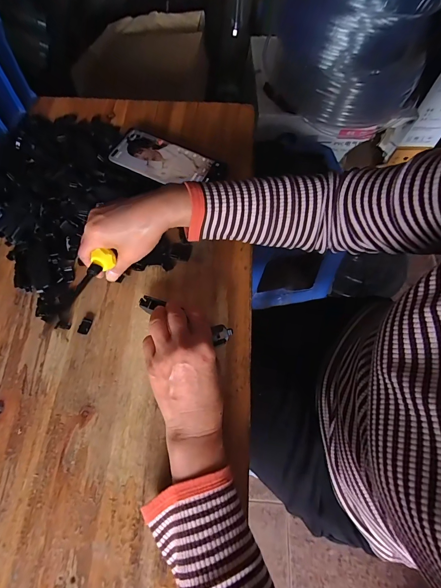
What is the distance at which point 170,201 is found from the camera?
0.982 ft

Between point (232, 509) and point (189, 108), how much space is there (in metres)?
0.54

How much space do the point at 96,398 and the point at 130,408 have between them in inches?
1.57

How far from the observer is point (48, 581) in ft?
0.82

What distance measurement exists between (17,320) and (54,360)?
0.234 ft

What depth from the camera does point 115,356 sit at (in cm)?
33.6

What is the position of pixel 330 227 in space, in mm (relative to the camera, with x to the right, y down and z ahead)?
(120, -74, 355)

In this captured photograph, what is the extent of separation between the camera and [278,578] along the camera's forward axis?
0.83 meters

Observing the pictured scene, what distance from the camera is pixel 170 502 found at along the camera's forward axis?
244mm

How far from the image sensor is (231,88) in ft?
3.35

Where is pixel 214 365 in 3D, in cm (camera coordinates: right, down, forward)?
(-0.8, 6.5, 27.4)

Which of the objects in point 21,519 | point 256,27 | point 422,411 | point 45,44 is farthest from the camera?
point 256,27

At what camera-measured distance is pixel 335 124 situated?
2.777 feet

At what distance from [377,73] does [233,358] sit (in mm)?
777

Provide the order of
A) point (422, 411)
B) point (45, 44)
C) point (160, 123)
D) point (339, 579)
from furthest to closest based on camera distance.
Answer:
point (339, 579) → point (45, 44) → point (160, 123) → point (422, 411)

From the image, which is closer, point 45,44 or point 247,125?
point 247,125

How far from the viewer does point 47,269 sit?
35.9 centimetres

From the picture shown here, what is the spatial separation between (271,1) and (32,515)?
1.36 metres

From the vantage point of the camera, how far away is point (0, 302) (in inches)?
13.83

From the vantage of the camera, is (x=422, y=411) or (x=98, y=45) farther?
(x=98, y=45)

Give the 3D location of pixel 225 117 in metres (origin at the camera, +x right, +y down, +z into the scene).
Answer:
(0.003, -0.277, 0.492)

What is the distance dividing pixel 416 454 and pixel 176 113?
0.52m

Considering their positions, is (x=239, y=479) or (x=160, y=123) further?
(x=160, y=123)
